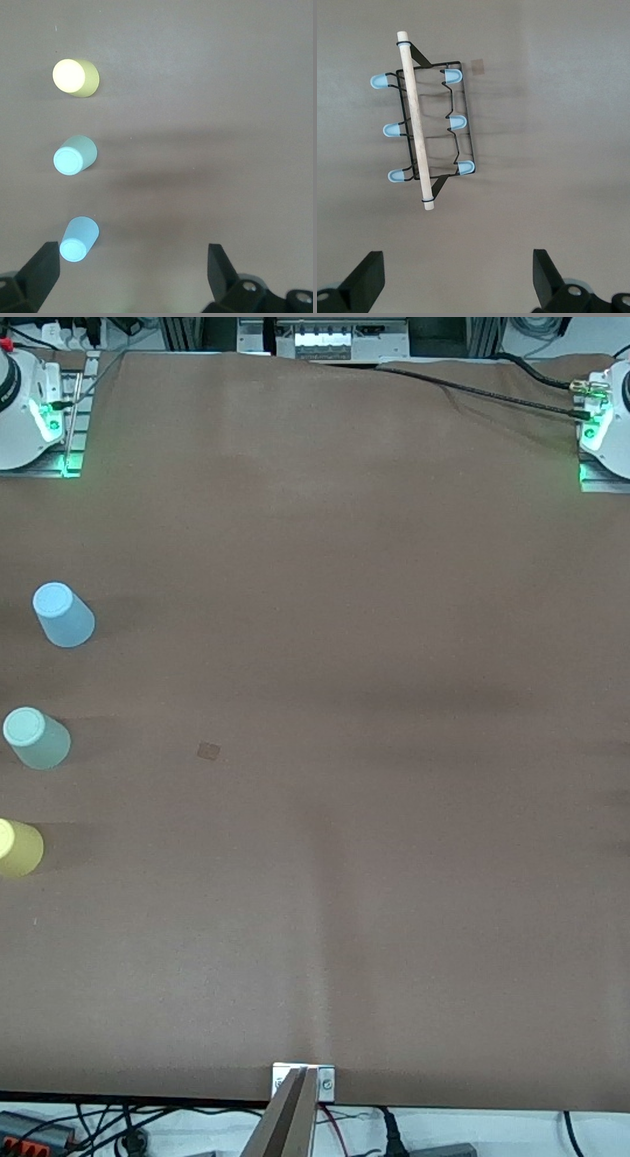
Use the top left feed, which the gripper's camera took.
[request] Let's figure out how wide the blue cup at (78,239) is.
[reply] 2.6 in
[request] Need the blue cup at (78,239)'s length.
[reply] 4.0 in
[request] What's the camera depth reading for the blue cup at (78,239)?
[reply] 20.4 in
